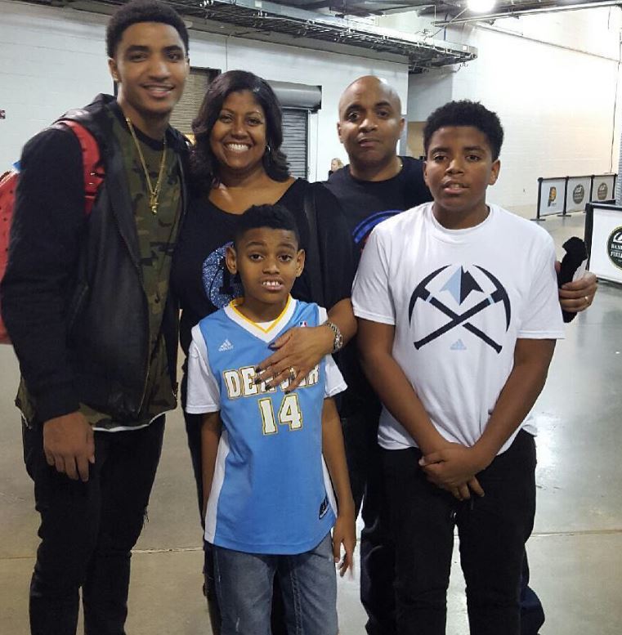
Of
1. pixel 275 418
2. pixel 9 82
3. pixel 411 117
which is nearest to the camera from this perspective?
pixel 275 418

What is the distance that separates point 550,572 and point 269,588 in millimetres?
1463

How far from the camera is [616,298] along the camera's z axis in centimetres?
739

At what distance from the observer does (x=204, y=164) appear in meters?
1.66

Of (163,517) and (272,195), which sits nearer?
(272,195)

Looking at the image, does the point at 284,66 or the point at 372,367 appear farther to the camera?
the point at 284,66

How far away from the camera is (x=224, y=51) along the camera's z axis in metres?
11.2

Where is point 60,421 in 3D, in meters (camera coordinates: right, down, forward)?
(-0.55, 0.23, 1.44)

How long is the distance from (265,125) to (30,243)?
0.64 m

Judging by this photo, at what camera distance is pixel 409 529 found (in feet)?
5.27

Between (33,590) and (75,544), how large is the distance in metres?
0.18

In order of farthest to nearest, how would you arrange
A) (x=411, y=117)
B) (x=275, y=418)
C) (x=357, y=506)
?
(x=411, y=117) > (x=357, y=506) > (x=275, y=418)

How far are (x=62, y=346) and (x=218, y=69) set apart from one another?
1068cm

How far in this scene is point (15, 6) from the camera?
823 cm

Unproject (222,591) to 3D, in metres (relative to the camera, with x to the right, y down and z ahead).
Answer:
(-0.20, 0.63, 1.51)

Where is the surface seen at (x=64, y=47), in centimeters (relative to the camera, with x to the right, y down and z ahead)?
(-331, -361, 885)

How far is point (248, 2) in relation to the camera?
9758mm

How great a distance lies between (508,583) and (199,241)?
3.62 feet

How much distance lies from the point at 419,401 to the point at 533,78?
17.6m

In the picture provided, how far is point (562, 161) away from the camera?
1877 centimetres

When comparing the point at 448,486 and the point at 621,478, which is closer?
the point at 448,486

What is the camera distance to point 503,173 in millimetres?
16391

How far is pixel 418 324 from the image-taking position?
5.09ft
